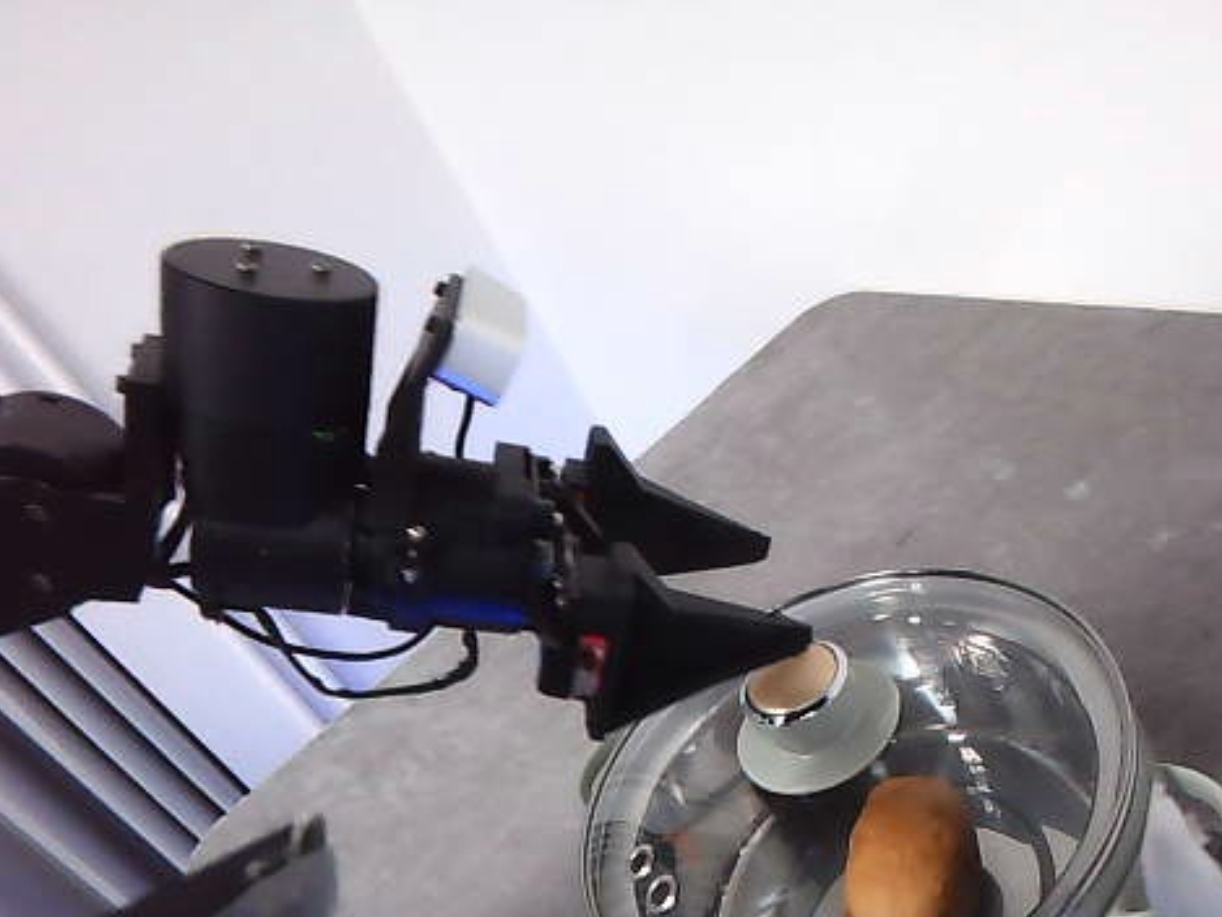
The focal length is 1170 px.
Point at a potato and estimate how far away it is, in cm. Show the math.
Position in the image: (913, 879)
Edge pixels: (842, 880), (986, 880)
Size in pixels = 986 - 842 = 144 px
Physical size ≈ 6.2 cm
Distance = focal length * physical size / size in pixels = 1170 * 6.2 / 144 = 50.4 cm
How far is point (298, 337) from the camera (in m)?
0.328
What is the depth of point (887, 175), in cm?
101.3
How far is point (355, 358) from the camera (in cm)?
34.5
